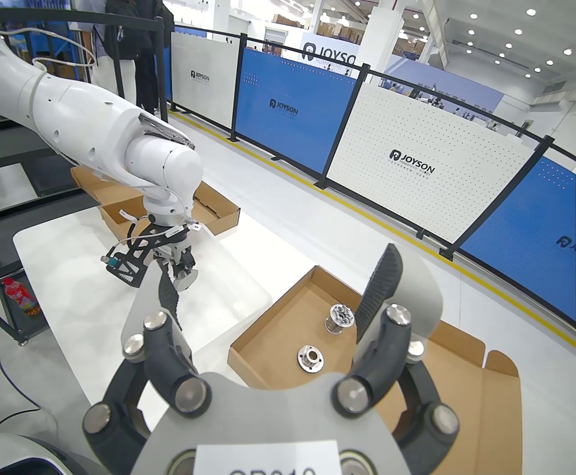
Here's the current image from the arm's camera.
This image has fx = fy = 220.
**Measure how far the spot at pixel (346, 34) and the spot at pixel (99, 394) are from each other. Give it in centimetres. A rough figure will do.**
527 cm

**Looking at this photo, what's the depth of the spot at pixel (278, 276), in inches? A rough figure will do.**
24 in

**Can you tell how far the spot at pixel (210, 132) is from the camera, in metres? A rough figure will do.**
2.85 m

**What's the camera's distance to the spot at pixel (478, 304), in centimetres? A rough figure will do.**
149 cm

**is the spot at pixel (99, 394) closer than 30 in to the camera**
yes

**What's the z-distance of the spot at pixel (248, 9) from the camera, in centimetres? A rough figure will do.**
368 cm

